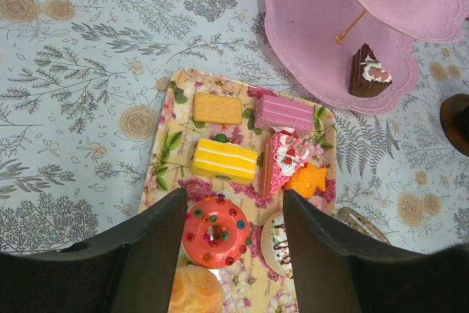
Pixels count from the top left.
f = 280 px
Horizontally, is the gripper on the left of the yellow cake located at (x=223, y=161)? Return a boolean. Answer: false
is the orange fish close enough for the fingertips if they can only reach 30 cm? Return a boolean. Answer: true
Direction to move the sugared bun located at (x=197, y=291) so it's aligned with the gripper (right/left, image frame)? Answer: right
The orange fish: which way does the red doughnut have to move to get there, right or left? Answer: right
